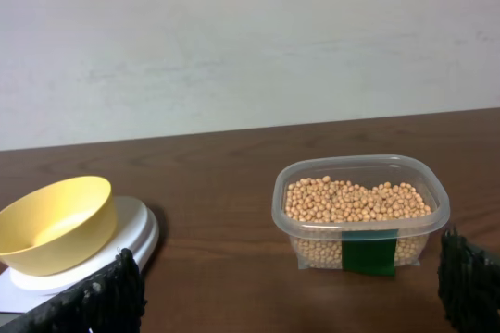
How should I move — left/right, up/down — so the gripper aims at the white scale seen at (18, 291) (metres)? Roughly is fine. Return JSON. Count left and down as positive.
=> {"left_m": 0.26, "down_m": 0.16}
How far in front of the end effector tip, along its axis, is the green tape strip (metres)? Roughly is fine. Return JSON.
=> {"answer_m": 0.14}
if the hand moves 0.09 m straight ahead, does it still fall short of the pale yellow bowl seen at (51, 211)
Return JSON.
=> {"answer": true}
